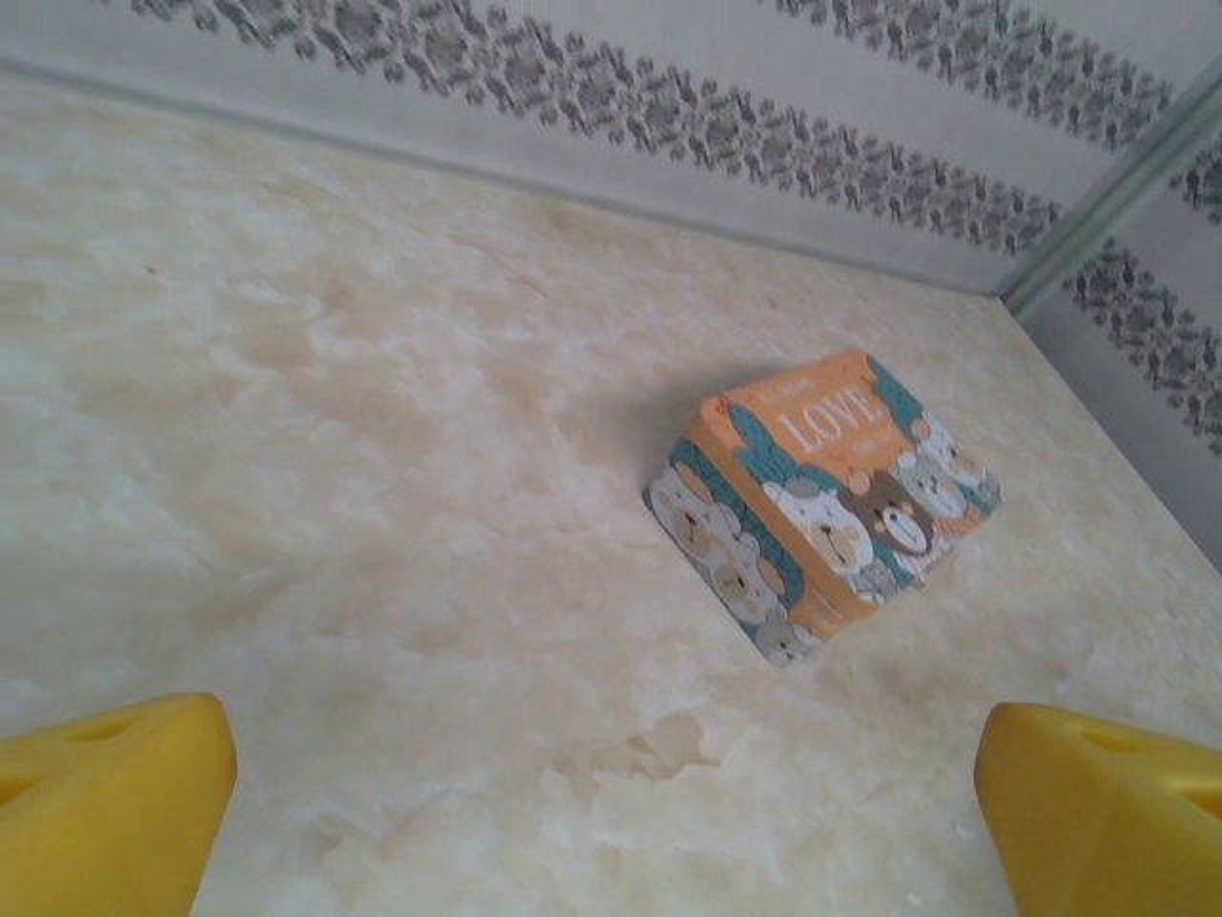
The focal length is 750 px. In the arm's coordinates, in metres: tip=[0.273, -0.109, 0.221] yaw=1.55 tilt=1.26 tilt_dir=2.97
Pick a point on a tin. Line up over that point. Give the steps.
Tin: at (821, 501)
Spot straight below the gripper: below the picture
Error right in the picture ≈ 0.171 m
Error up in the picture ≈ 0.201 m
Picture right, in the arm's axes = (cos(yaw), sin(yaw)) = (cos(1.55), sin(1.55)) = (0.021, 1.000)
Picture up, in the arm's axes = (-sin(yaw), cos(yaw)) = (-1.000, 0.021)
Move = error right · picture right + error up · picture up = 0.171 · (0.021, 1.000) + 0.201 · (-1.000, 0.021) = (-0.197, 0.175) m
Target = tip + move = (0.273, -0.109) + (-0.197, 0.175) = (0.076, 0.066) m
Distance to move = √((-0.197)² + 0.175²) = 0.264 m
Lined up before moving (within 0.02 m)? 0.264 ≥ 0.02, so no
